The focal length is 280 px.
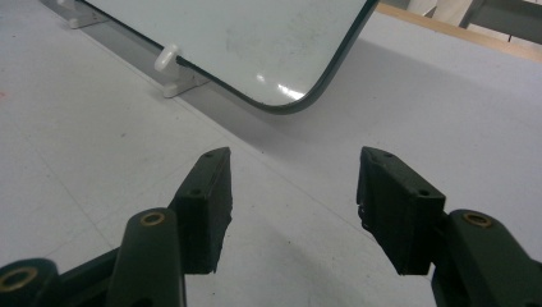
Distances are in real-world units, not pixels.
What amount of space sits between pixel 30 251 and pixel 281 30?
0.588 feet

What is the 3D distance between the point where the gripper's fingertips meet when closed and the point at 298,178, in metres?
0.060

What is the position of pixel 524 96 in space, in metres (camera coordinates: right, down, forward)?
(0.230, -0.052, 0.248)

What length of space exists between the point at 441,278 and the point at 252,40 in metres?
0.161

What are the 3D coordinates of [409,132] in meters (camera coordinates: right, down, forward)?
(0.105, -0.016, 0.207)

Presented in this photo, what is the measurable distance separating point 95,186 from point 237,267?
0.320 feet

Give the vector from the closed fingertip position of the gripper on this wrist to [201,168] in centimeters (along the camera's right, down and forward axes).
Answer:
(-3.0, -0.4, -2.5)

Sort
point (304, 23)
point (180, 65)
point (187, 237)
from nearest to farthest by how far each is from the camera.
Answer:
point (187, 237)
point (304, 23)
point (180, 65)

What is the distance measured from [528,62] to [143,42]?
396 mm

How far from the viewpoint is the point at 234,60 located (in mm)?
182

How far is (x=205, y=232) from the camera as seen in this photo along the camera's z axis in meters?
0.073

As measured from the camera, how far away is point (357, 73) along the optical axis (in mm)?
259

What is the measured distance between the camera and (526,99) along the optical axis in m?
0.245

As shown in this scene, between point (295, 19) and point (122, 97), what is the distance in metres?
0.146

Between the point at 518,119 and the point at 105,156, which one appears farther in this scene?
the point at 518,119

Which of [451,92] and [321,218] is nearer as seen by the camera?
[321,218]

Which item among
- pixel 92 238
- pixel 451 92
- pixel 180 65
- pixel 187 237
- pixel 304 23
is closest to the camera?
pixel 187 237

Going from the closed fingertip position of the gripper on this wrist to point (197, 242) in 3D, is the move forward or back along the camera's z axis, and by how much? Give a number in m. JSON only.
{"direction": "back", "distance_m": 0.038}

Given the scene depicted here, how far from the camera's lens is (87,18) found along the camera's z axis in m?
0.290

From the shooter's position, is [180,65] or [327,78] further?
[180,65]

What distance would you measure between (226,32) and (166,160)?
9.5cm

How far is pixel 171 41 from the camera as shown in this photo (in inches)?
8.13

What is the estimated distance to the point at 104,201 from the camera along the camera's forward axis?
0.154m

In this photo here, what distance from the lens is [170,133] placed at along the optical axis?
19.3 centimetres

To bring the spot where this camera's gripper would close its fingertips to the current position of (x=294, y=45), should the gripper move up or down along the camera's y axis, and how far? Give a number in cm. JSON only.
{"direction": "up", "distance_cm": 7.3}

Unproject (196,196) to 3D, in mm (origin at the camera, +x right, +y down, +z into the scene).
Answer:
(-19, 11, 71)

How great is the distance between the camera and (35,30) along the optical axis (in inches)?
11.19
